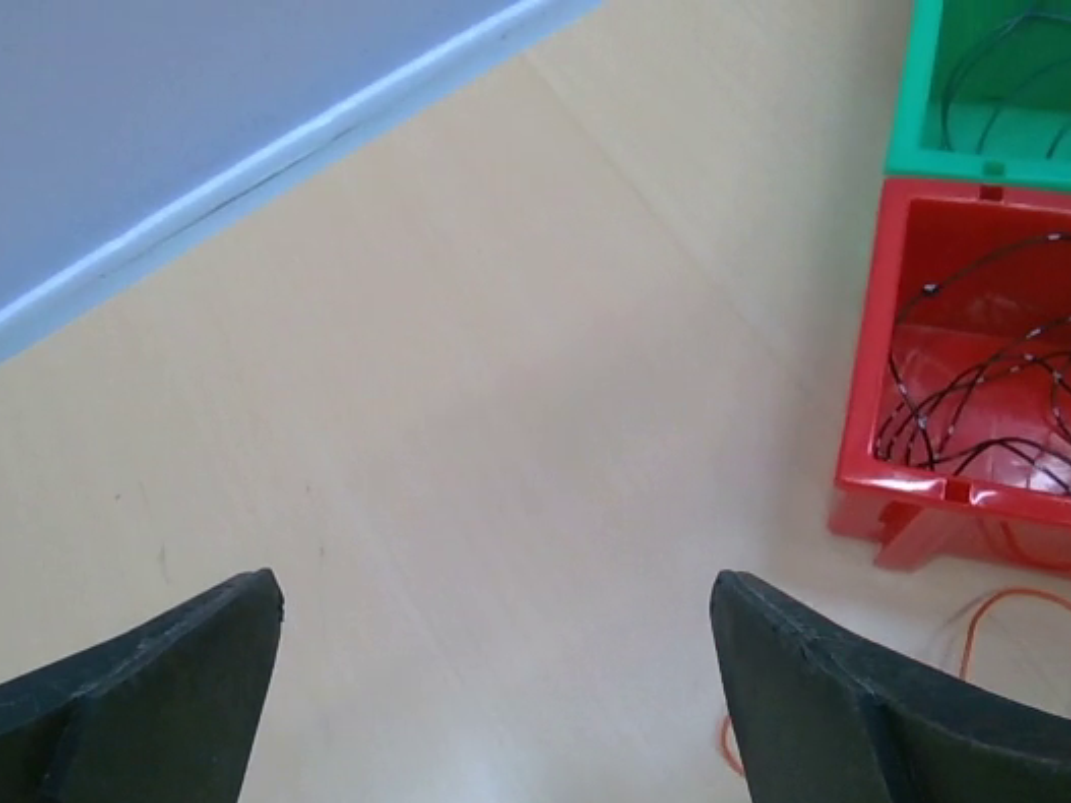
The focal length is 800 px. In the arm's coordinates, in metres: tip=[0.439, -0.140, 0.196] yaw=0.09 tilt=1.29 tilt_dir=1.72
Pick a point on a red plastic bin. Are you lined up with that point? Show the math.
Red plastic bin: at (1000, 513)
Going straight down, the gripper lands at: (602, 712)
Error right in the image ≈ 0.128 m
Error up in the image ≈ 0.044 m
Image right, in the arm's axes = (cos(yaw), sin(yaw)) = (cos(0.09), sin(0.09)) = (0.996, 0.090)
Image up, in the arm's axes = (-sin(yaw), cos(yaw)) = (-0.090, 0.996)
Move = error right × image right + error up × image up = 0.128 × (0.996, 0.090) + 0.044 × (-0.090, 0.996) = (0.124, 0.055) m
Goal = tip + move = (0.439, -0.140) + (0.124, 0.055) = (0.563, -0.085) m
Length of the move = √(0.124² + 0.055²) = 0.136 m
Lined up (within 0.02 m)? 0.136 ≥ 0.02, so no
